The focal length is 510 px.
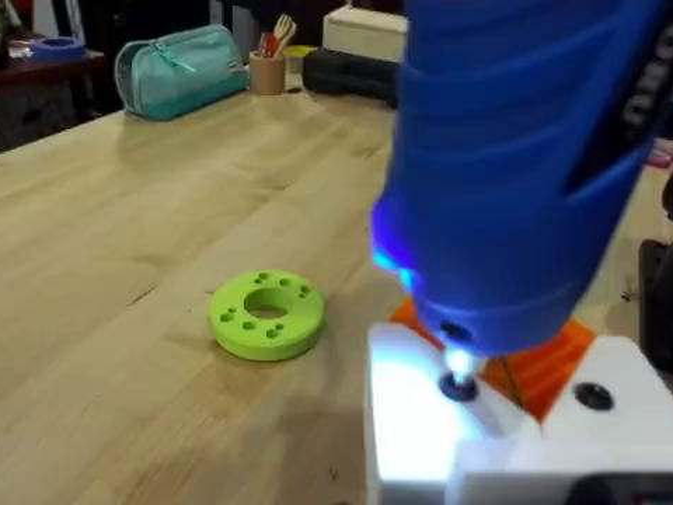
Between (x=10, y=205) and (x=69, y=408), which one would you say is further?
(x=10, y=205)

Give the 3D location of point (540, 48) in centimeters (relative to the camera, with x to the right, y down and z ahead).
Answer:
(3.8, -3.8, 9.5)

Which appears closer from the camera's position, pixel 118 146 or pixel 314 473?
pixel 314 473

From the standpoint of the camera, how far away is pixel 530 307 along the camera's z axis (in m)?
0.12

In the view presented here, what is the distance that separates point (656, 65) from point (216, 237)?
1.435ft

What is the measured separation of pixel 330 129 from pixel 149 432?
529 millimetres

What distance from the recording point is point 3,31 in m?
1.31

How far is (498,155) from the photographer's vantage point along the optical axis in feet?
0.34

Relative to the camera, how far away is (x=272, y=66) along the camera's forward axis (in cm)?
82.3

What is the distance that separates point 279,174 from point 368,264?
198 mm

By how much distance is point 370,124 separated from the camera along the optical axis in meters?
0.78

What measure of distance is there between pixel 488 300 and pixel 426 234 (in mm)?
22

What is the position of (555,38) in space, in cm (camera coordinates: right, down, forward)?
(4.1, -4.0, 9.4)

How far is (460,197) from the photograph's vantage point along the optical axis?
112mm

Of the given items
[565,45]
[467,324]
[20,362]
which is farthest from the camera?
[20,362]

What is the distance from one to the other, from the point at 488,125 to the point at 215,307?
0.31 m

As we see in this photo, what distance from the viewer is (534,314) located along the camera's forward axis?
127 millimetres

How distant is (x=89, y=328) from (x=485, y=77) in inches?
14.45

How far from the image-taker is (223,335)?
1.200ft

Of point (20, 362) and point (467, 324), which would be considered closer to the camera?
point (467, 324)

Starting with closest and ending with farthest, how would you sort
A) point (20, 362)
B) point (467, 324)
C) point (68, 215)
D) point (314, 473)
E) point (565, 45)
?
point (565, 45) < point (467, 324) < point (314, 473) < point (20, 362) < point (68, 215)

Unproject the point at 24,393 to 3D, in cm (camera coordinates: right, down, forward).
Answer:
(-20.2, 9.1, 33.4)

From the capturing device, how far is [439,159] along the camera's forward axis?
0.11m
